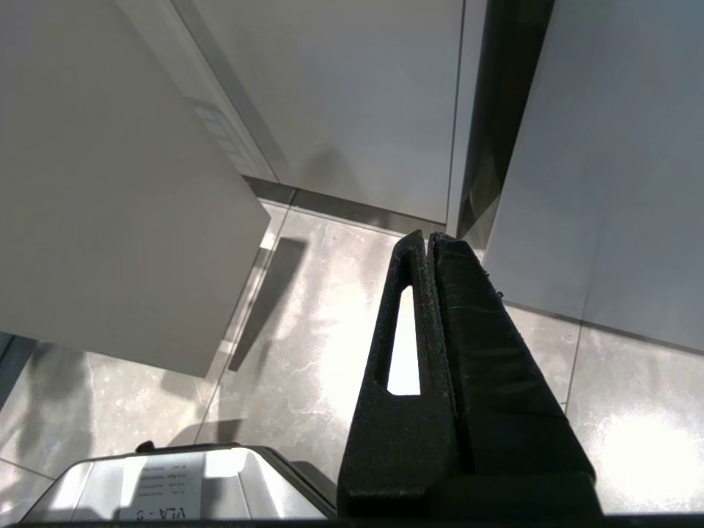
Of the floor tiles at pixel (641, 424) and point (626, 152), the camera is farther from the floor tiles at pixel (641, 424).
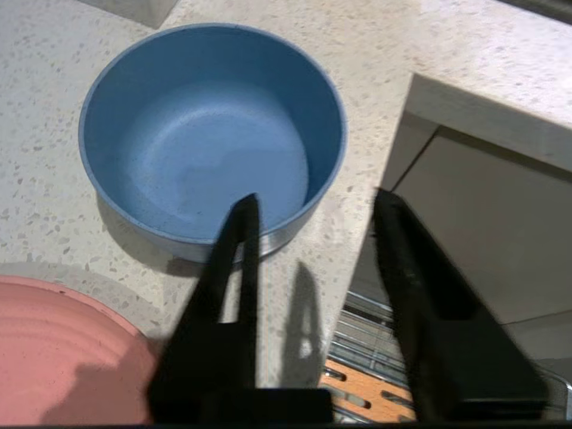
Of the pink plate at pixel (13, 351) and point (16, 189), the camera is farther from point (16, 189).
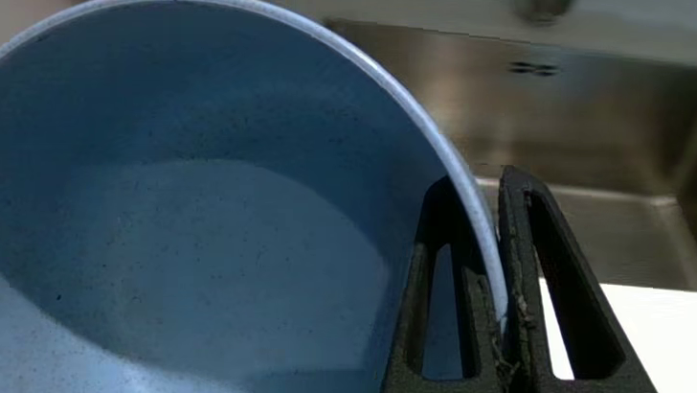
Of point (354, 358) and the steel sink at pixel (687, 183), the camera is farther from the steel sink at pixel (687, 183).
